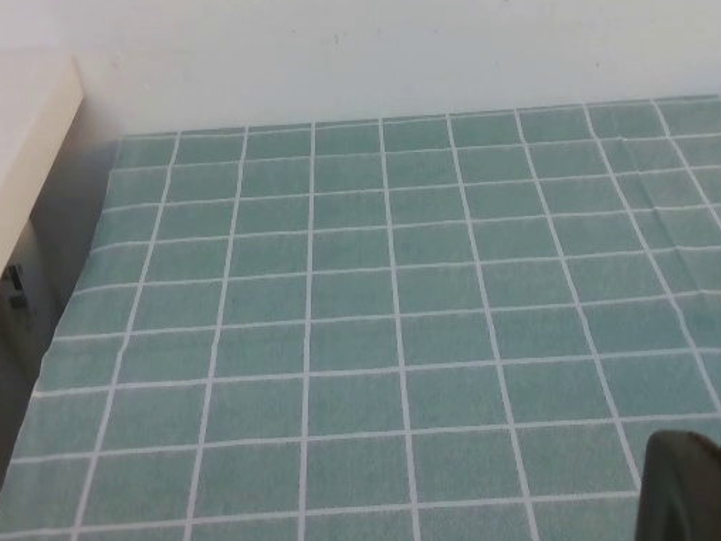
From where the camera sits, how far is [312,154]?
592 millimetres

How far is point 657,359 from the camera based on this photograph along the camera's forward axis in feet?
1.391

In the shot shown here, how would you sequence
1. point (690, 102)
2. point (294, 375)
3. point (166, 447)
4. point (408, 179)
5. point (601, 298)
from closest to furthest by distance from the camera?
point (166, 447) < point (294, 375) < point (601, 298) < point (408, 179) < point (690, 102)

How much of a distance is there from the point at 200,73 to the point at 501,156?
0.215 metres

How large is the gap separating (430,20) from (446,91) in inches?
2.12

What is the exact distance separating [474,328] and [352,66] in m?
0.239

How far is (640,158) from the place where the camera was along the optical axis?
22.16 inches

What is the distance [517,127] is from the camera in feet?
1.976

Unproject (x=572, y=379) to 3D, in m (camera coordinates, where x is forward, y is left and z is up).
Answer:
(0.418, -0.103, -0.053)

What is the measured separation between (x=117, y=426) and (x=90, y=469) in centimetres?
2.5

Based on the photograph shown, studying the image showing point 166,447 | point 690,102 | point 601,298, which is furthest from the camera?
point 690,102

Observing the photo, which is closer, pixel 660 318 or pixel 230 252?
pixel 660 318

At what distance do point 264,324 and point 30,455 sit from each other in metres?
0.129

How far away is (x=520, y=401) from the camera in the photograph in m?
0.410

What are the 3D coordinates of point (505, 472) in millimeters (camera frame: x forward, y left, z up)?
(379, -64, -89)

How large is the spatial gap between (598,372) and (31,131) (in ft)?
1.166

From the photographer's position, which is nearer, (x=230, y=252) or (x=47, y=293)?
(x=230, y=252)

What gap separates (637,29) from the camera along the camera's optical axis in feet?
1.936

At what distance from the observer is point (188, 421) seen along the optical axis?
1.359ft

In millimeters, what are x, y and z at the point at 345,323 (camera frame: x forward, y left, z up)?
(460, 8, -28)

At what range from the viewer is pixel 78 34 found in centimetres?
58.6

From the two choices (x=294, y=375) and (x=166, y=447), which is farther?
(x=294, y=375)

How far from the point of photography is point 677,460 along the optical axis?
0.338 feet
